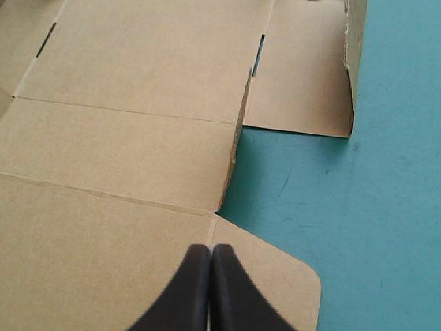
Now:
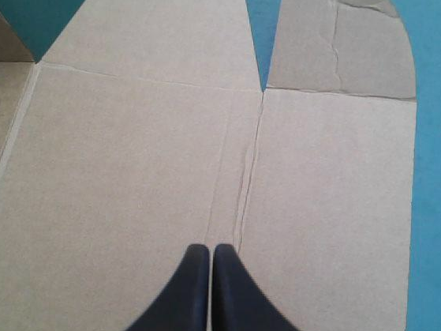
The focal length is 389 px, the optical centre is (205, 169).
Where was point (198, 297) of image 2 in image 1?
on the gripper
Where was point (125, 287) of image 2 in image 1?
hidden
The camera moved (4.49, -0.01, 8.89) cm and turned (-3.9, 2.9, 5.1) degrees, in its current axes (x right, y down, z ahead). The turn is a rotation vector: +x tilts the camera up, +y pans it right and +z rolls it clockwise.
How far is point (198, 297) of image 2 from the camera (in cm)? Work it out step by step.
Match in image 1: it moves with the camera, so can't triangulate
Depth by eye ≈ 8.7 cm
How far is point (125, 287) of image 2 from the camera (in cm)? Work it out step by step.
Match in image 1: hidden, so can't triangulate
Depth by eye ≈ 22.7 cm
